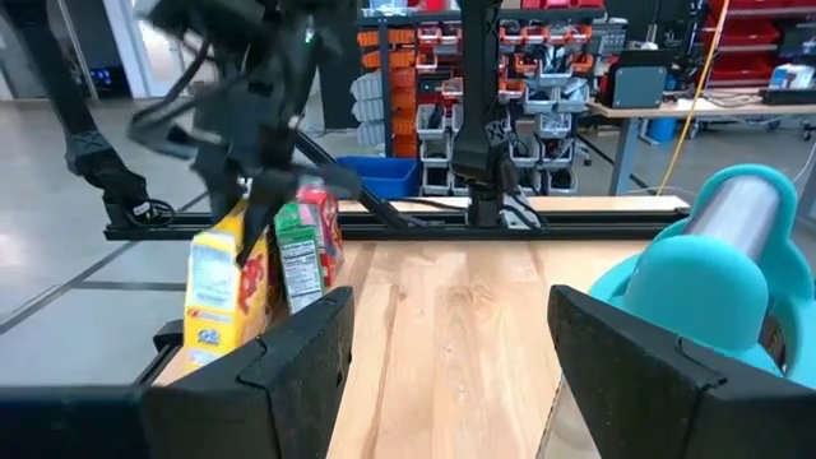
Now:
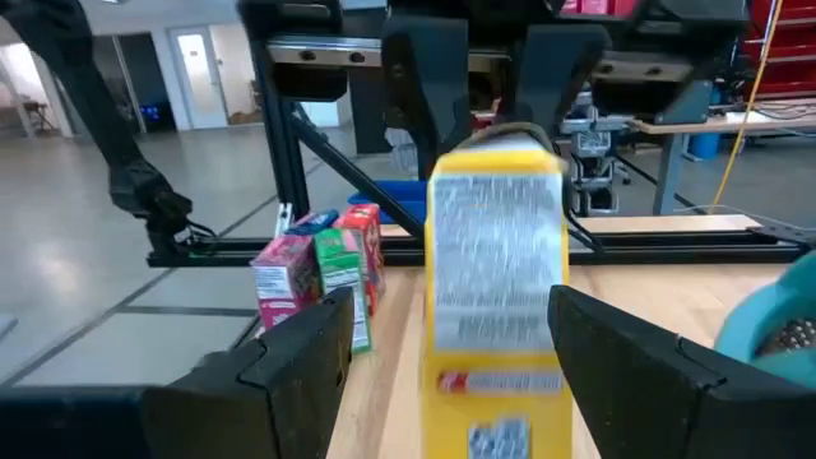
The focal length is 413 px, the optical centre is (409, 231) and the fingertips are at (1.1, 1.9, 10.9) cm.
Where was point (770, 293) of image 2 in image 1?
[631, 264]
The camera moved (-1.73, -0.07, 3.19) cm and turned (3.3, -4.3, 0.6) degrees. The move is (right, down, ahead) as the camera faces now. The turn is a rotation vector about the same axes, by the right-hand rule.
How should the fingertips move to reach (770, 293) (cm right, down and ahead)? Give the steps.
Same point in image 1: (631, 264)
Lens distortion: small
Corrected for the turn = (631, 264) rotated by (-3.3, 4.3, -0.6) degrees = (675, 288)
Disparity in x = 675 - 770 = -95 px
Pixels from centre = 675 - 409 = 266 px
Depth = (focal length · move right - pixels from centre · move ahead) / disparity = (413 · (-1.73) - 266 · 3.19) / (-95) = (-714.49 - 848.54) / (-95) = -1563.03 / (-95) = 16.5 cm
Right of the camera ≈ 14.6 cm
Down from the camera ≈ 2.5 cm
Offset = (right, down, depth) - fingertips = (14.6, 2.5, 16.5) - (1.1, 1.9, 10.9) = (13.5, 0.6, 5.6) cm
Would closing now pinch that exact spot? no
